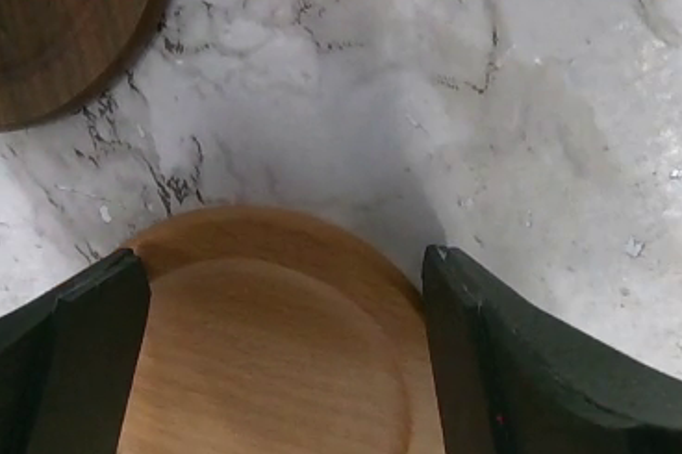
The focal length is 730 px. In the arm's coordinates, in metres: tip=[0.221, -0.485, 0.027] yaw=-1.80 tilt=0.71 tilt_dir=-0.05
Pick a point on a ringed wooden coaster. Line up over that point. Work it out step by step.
Ringed wooden coaster: pixel (280, 451)
Spot straight below the gripper: (282, 264)
Error right in the picture: about -0.001 m
Error up in the picture: about -0.043 m
Picture right, in the arm's axes = (cos(yaw), sin(yaw)) = (cos(-1.80), sin(-1.80)) = (-0.227, -0.974)
Picture up, in the arm's axes = (-sin(yaw), cos(yaw)) = (0.974, -0.227)
Move = error right * picture right + error up * picture up = -0.001 * (-0.227, -0.974) + (-0.043) * (0.974, -0.227) = (-0.042, 0.011) m
Target = tip + move = (0.221, -0.485) + (-0.042, 0.011) = (0.179, -0.474) m
Length of the move = sqrt((-0.042)^2 + 0.011^2) = 0.043 m
Lined up to begin with (within 0.02 m)? 0.043 >= 0.02, so no
